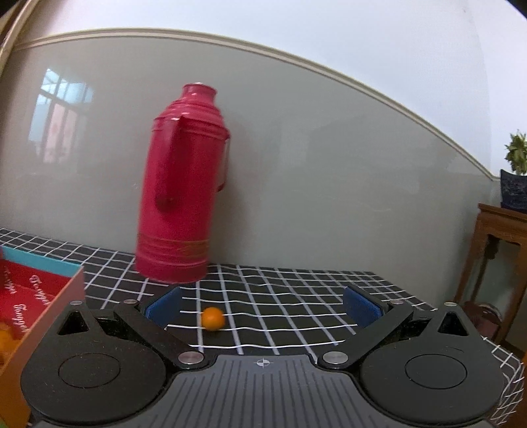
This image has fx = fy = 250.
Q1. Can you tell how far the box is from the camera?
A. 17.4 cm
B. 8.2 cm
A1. A. 17.4 cm

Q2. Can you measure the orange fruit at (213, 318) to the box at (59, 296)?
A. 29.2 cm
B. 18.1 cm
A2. B. 18.1 cm

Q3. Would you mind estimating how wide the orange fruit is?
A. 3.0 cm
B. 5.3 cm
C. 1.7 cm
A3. A. 3.0 cm

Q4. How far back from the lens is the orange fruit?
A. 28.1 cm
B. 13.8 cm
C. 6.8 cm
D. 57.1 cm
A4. A. 28.1 cm

